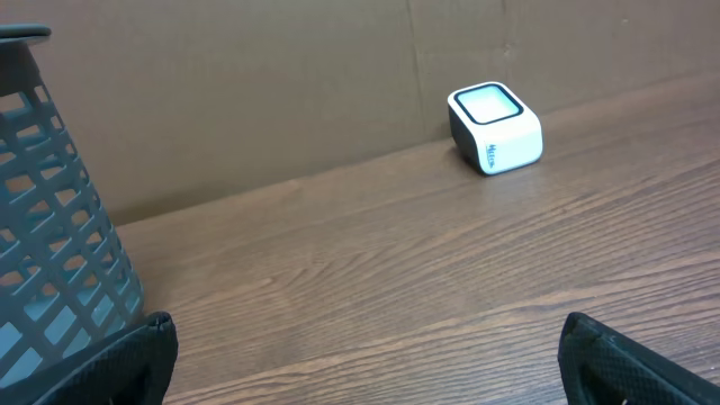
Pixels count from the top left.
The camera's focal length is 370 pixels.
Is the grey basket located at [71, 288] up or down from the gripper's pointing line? down
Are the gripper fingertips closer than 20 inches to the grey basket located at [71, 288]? yes
